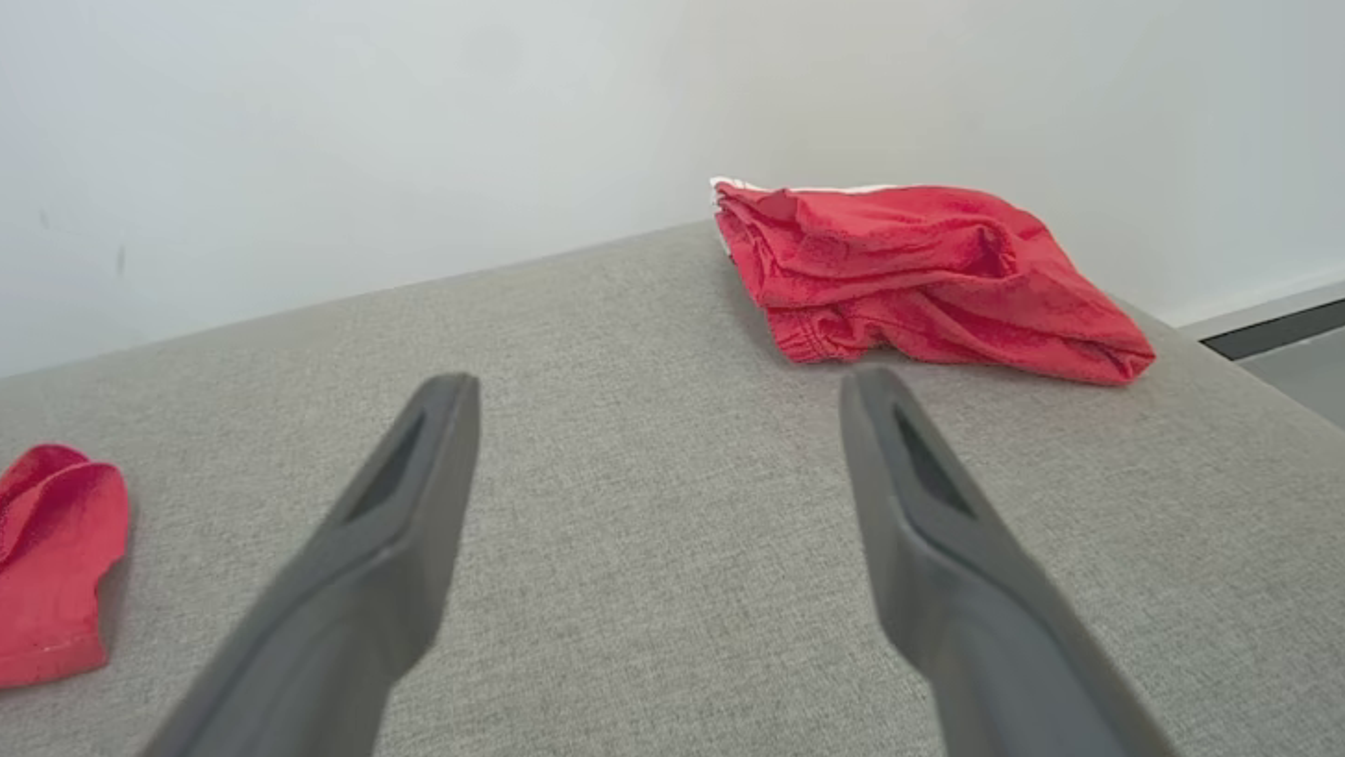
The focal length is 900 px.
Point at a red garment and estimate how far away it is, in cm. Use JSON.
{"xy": [916, 269], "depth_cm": 33.1}
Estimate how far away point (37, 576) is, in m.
0.276
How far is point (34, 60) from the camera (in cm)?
52.2
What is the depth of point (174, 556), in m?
0.289
